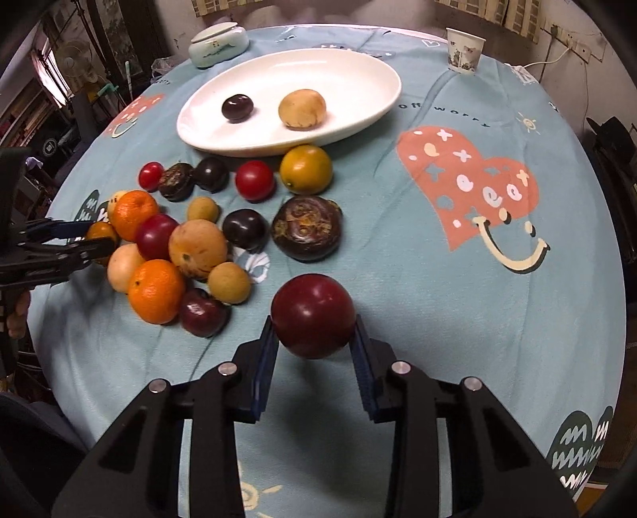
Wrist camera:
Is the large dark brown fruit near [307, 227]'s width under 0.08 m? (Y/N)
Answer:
Y
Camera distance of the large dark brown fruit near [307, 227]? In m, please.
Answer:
0.148 m
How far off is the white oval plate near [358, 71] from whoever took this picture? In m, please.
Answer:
0.241 m
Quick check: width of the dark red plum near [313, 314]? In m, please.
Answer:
0.036 m
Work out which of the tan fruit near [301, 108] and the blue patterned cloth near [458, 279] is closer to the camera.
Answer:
the blue patterned cloth
